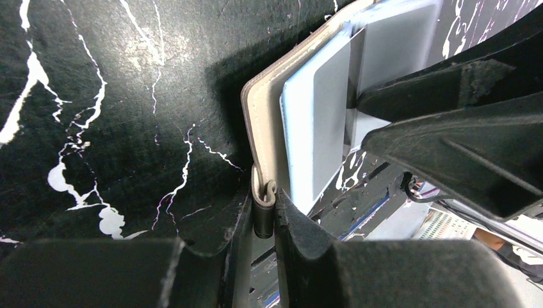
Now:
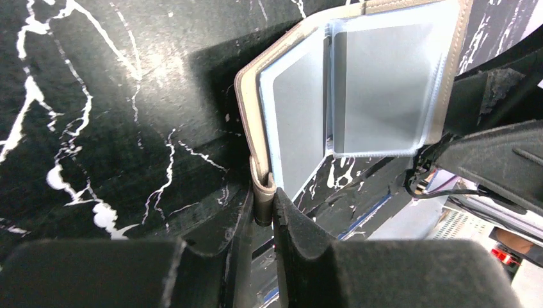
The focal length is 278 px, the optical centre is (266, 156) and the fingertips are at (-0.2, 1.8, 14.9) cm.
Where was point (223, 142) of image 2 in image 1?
[241, 142]
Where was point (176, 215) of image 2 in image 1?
[187, 220]
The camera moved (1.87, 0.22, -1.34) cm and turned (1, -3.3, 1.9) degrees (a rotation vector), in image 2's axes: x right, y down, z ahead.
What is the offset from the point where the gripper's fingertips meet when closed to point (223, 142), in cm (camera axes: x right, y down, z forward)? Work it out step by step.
In image 1: (241, 142)
Lens distortion: small
Without the rotation = (241, 142) rotated by (-1, 3.3, -1.9) degrees = (257, 147)
Shift in x = 257 - 223 = 34 px
Pixels from centre = 257 - 266 = -9 px
Depth = (focal length × move right - pixels from centre × move ahead) / shift = (278 × 1.87 - (-9) × (-1.34)) / 34 = (519.86 - 12.06) / 34 = 507.8 / 34 = 14.9 cm
Right of the camera = (x - centre x) × depth / focal length = (223 - 266) × 14.9 / 278 = -2.3 cm
Down from the camera = (y - centre y) × depth / focal length = (142 - 156) × 14.9 / 278 = -0.8 cm
Offset = (right, down, depth) - fingertips = (-2.3, -0.8, 14.9) - (-0.2, 1.8, 14.9) = (-2.1, -2.6, 0.0) cm
Is that point where the fingertips would close? no
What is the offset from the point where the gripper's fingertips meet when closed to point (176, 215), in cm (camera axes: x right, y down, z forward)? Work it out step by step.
In image 1: (187, 220)
Lens distortion: small
Without the rotation = (187, 220) rotated by (-1, 3.3, -1.9) degrees = (206, 226)
Shift in x = 206 - 176 = 30 px
Pixels from centre = 206 - 266 = -60 px
Depth = (focal length × move right - pixels from centre × move ahead) / shift = (278 × 1.87 - (-60) × (-1.34)) / 30 = (519.86 - 80.4) / 30 = 439.46 / 30 = 14.6 cm
Right of the camera = (x - centre x) × depth / focal length = (176 - 266) × 14.6 / 278 = -4.7 cm
Down from the camera = (y - centre y) × depth / focal length = (215 - 156) × 14.6 / 278 = 3.1 cm
Offset = (right, down, depth) - fingertips = (-4.7, 3.1, 14.6) - (-0.2, 1.8, 14.9) = (-4.5, 1.3, -0.3) cm
Is that point where the fingertips would close? maybe
